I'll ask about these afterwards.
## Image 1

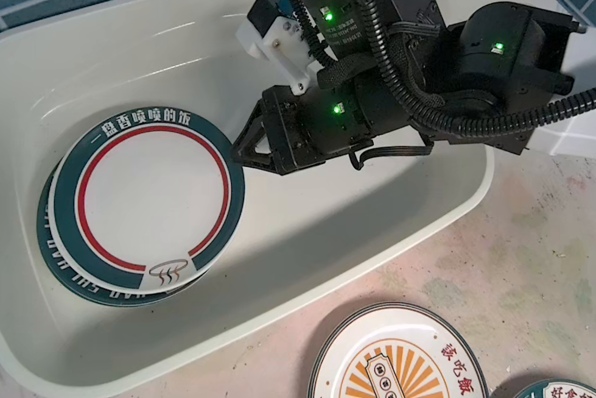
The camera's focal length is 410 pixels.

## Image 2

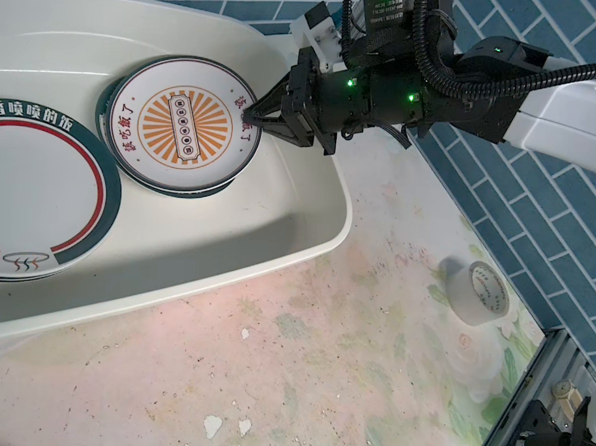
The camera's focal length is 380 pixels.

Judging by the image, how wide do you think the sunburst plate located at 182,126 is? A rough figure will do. 19cm
